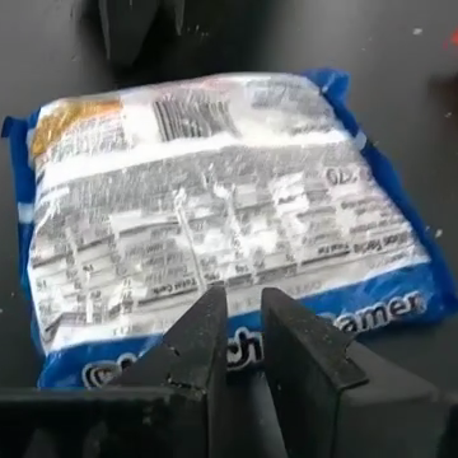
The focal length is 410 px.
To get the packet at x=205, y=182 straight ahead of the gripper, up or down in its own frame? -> Go up.
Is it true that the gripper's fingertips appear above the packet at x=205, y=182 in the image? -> No.
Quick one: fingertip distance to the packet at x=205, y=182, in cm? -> The gap is 3.9 centimetres.
